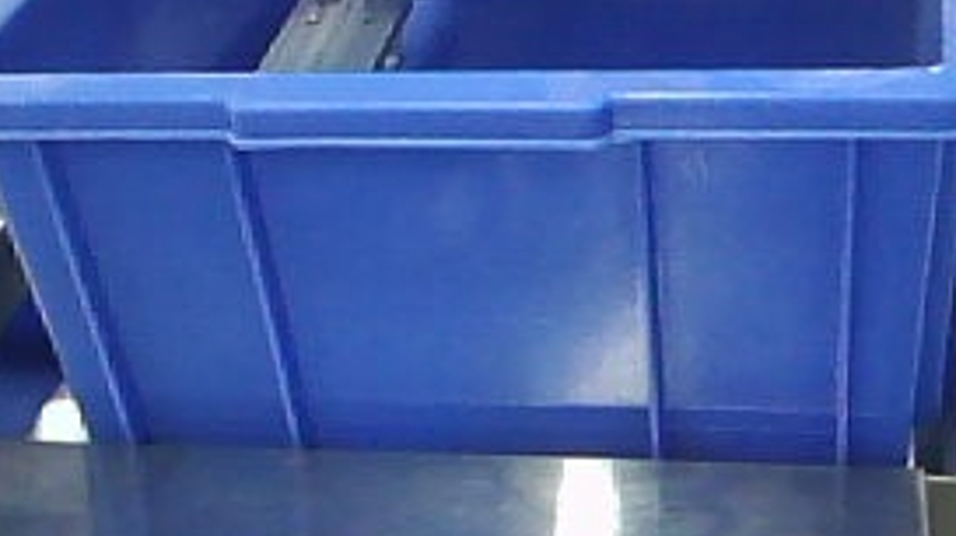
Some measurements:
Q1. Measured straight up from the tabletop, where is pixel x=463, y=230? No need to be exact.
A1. 87 millimetres

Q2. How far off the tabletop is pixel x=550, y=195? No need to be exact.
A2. 101 millimetres

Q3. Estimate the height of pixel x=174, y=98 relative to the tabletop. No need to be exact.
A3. 135 millimetres

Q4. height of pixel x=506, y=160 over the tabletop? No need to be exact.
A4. 114 millimetres

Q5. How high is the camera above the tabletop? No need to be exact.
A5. 300 millimetres

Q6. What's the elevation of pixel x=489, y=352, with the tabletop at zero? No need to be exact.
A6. 38 millimetres

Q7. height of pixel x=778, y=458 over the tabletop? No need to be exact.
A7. 0 millimetres

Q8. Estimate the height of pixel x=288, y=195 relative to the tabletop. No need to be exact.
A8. 100 millimetres

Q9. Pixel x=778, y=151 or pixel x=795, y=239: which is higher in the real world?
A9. Pixel x=778, y=151

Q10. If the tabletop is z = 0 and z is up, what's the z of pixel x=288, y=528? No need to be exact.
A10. 0 millimetres

